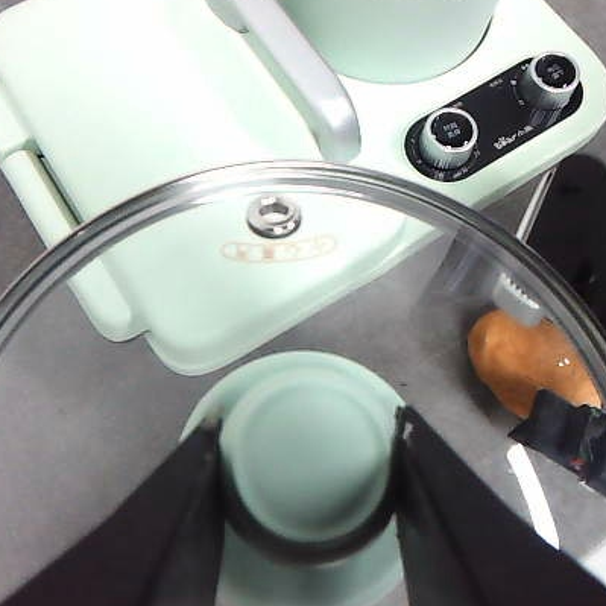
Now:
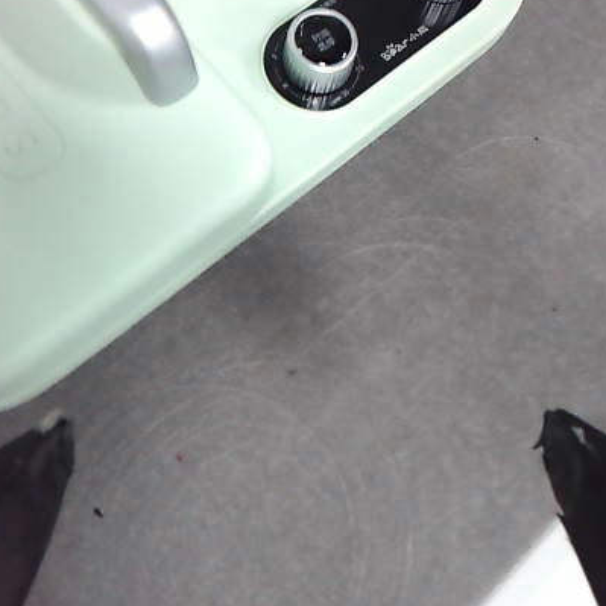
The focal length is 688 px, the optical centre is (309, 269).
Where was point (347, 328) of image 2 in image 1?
[449, 356]
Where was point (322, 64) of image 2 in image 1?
[449, 147]
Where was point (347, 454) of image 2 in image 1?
hidden
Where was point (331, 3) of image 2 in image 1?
[459, 105]
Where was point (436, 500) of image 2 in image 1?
[515, 503]
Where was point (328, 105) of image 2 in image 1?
[451, 178]
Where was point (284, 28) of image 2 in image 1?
[423, 120]
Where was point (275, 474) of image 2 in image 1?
hidden
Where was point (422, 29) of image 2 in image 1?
[528, 128]
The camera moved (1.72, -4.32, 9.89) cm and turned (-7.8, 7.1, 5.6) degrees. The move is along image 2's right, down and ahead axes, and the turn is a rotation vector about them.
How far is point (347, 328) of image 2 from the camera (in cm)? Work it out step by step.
Match in image 1: (449, 356)
Lens distortion: small
Without the rotation = (449, 356) rotated by (7.8, -7.1, -5.6) degrees = (364, 252)
Parallax in y = 252 - 328 = -76 px
Pixels from centre = 252 - 269 = -17 px
Depth = (focal length · move down - pixels from centre · move ahead) / parallax = (688 · (-4.32) - (-17) · 9.89) / (-76) = (-2972.16 - (-168.13)) / (-76) = -2804.03 / (-76) = 36.9 cm
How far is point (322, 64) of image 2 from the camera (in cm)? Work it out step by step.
Match in image 1: (449, 147)
Lens distortion: small
Without the rotation = (449, 147) rotated by (7.8, -7.1, -5.6) degrees = (348, 41)
Parallax in x = 348 - 322 = 26 px
Pixels from centre = 348 - 309 = 39 px
Depth = (focal length · move right - pixels from centre · move ahead) / parallax = (688 · 1.72 - 39 · 9.89) / 26 = (1183.36 - 385.71) / 26 = 797.65 / 26 = 30.7 cm
